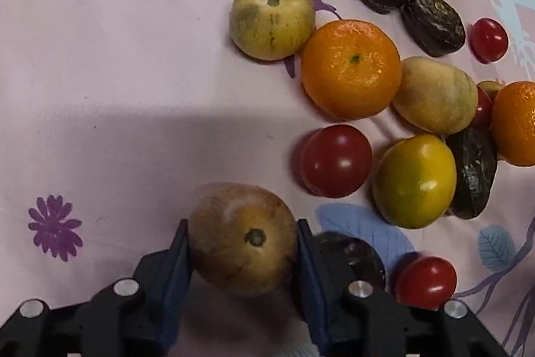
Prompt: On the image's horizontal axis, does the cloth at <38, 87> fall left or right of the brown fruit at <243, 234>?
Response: left

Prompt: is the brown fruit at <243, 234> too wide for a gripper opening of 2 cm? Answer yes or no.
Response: yes

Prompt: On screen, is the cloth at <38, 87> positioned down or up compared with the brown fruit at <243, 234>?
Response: up

